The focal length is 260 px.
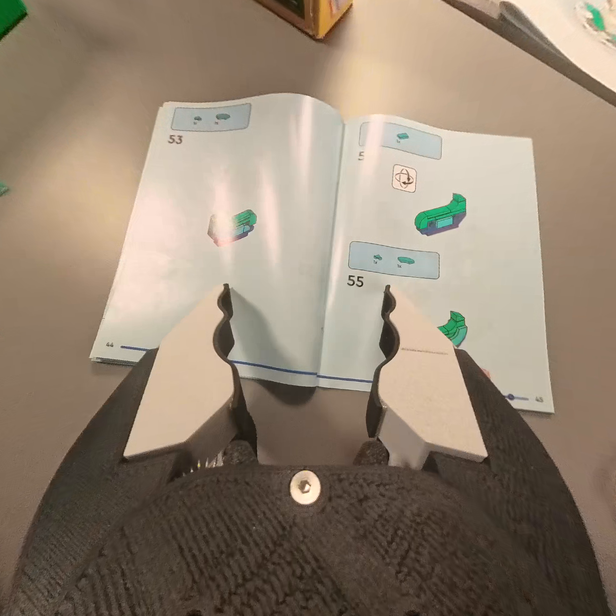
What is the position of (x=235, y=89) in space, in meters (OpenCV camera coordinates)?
(-0.051, -0.151, 0.179)

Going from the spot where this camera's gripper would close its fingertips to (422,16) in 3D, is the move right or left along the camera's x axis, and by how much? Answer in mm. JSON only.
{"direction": "right", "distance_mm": 84}

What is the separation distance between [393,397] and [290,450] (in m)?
0.088

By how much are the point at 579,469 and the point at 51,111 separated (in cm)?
38.6

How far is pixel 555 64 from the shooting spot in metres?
0.181

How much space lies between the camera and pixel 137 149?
0.171m

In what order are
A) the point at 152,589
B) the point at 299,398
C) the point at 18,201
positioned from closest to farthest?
1. the point at 152,589
2. the point at 299,398
3. the point at 18,201

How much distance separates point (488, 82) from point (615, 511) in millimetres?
265

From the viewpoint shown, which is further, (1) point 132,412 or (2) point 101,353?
(2) point 101,353

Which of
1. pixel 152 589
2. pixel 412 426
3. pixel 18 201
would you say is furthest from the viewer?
pixel 18 201

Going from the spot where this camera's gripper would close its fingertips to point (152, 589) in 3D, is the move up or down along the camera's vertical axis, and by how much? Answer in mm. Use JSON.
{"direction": "down", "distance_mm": 56}

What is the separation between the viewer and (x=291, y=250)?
149 millimetres

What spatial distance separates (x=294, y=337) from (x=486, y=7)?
0.277 m

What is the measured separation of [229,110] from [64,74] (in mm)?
128

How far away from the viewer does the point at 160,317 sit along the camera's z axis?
14.8cm

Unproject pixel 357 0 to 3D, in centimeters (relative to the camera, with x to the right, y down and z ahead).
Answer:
(3.7, -23.0, 19.4)

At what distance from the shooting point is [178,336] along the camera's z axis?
0.095m

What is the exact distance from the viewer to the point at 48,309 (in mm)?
152

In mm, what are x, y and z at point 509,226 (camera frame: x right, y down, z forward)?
(122, -50, 157)

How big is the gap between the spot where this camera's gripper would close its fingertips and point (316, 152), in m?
0.083

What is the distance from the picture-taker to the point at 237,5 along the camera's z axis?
0.634 ft

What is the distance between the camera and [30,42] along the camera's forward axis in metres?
0.188

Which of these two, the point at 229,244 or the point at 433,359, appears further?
the point at 229,244

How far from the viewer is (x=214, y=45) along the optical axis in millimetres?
187

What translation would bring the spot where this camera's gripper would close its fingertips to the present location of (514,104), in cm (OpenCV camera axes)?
(14.1, -12.4, 2.2)

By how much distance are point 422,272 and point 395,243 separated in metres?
0.022
